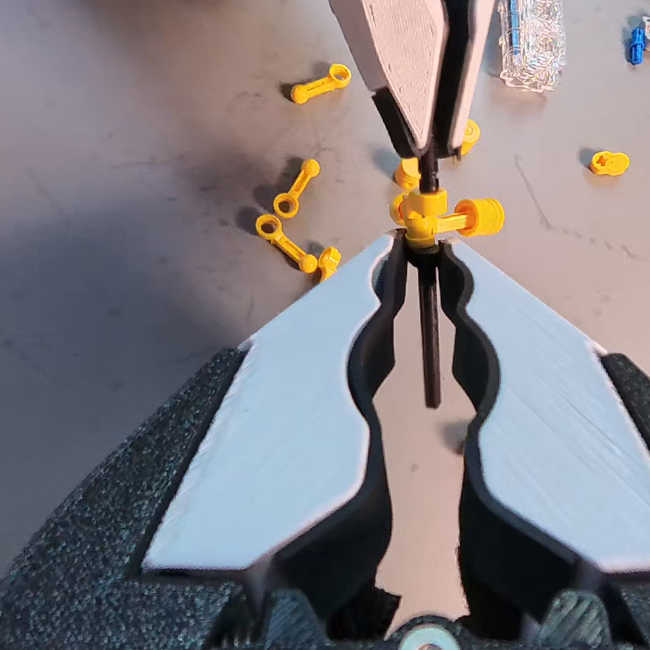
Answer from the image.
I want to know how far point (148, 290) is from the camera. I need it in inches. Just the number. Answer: 6.8
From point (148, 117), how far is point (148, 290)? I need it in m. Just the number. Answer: 0.055
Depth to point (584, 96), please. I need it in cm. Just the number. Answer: 21.4
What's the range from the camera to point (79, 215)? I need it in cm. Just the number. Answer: 17.5
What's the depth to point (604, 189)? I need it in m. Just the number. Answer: 0.207
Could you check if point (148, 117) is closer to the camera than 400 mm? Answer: Yes.
